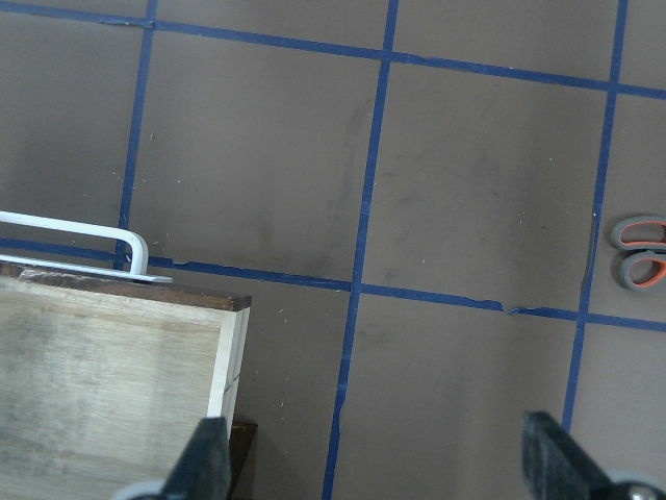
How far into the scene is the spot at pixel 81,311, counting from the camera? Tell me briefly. Roughly 0.379 m from the viewpoint.
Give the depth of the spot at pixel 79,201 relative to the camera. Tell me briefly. Somewhere near 0.496 m.
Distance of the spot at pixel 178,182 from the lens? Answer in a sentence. I'd say 0.497 m.
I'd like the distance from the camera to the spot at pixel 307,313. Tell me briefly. About 0.504 m.
